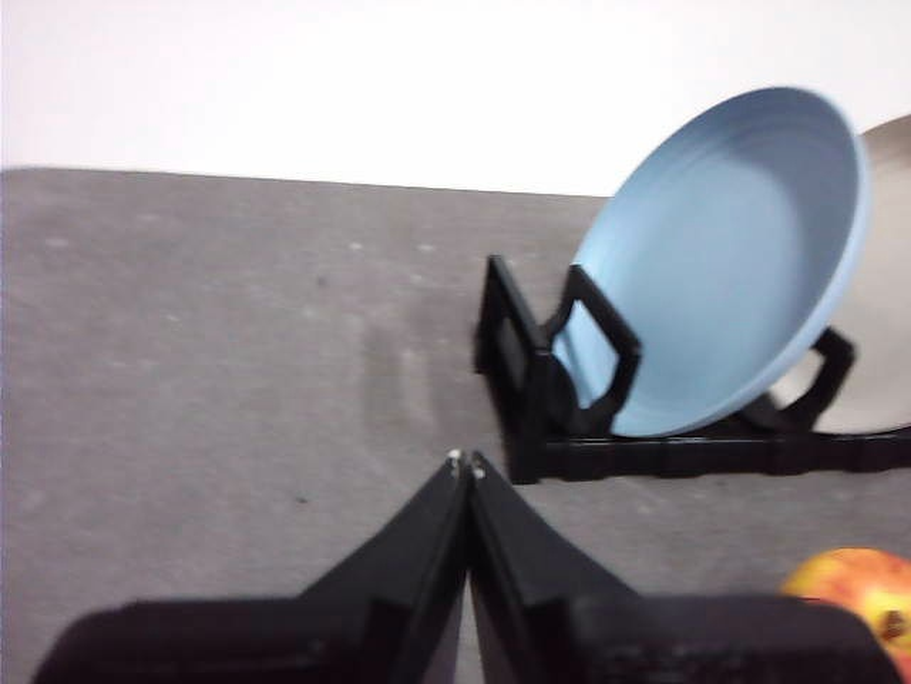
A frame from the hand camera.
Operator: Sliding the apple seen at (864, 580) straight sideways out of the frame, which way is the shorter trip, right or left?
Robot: right
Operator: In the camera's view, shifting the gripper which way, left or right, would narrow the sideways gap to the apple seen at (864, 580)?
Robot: right
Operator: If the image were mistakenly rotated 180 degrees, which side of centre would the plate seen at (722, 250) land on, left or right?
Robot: left
